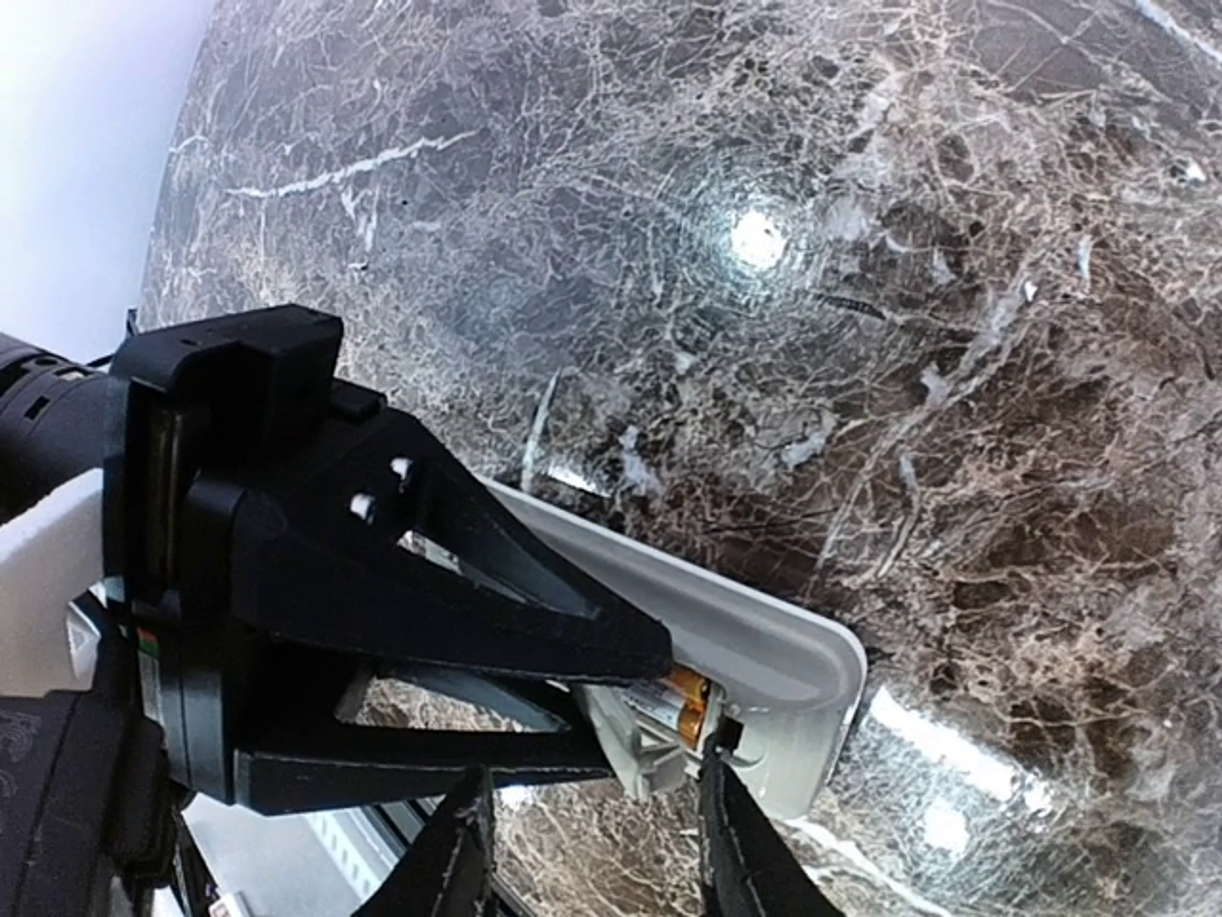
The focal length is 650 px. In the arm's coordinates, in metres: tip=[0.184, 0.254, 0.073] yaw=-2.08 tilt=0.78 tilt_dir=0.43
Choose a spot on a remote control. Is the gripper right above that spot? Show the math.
Remote control: at (764, 640)
Where the gripper would land: (751, 690)
Error right in the image ≈ 0.003 m
Error up in the image ≈ 0.012 m
Image right, in the arm's axes = (cos(yaw), sin(yaw)) = (cos(-2.08), sin(-2.08)) = (-0.487, -0.873)
Image up, in the arm's axes = (-sin(yaw), cos(yaw)) = (0.873, -0.487)
Move = error right × image right + error up × image up = 0.003 × (-0.487, -0.873) + 0.012 × (0.873, -0.487) = (0.009, -0.008) m
New position = tip + move = (0.184, 0.254) + (0.009, -0.008) = (0.193, 0.246) m
Distance to move = √(0.009² + (-0.008)²) = 0.012 m
Lined up (within 0.02 m)? 0.012 < 0.02, so yes
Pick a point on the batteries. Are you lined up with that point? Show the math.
Batteries: at (673, 707)
Where the gripper would land: (751, 690)
Error right in the image ≈ -0.015 m
Error up in the image ≈ -0.005 m
Image right, in the arm's axes = (cos(yaw), sin(yaw)) = (cos(-2.08), sin(-2.08)) = (-0.487, -0.873)
Image up, in the arm's axes = (-sin(yaw), cos(yaw)) = (0.873, -0.487)
Move = error right × image right + error up × image up = -0.015 × (-0.487, -0.873) + (-0.005) × (0.873, -0.487) = (0.003, 0.016) m
New position = tip + move = (0.184, 0.254) + (0.003, 0.016) = (0.187, 0.270) m
Distance to move = √(0.003² + 0.016²) = 0.016 m
Lined up (within 0.02 m)? 0.016 < 0.02, so yes
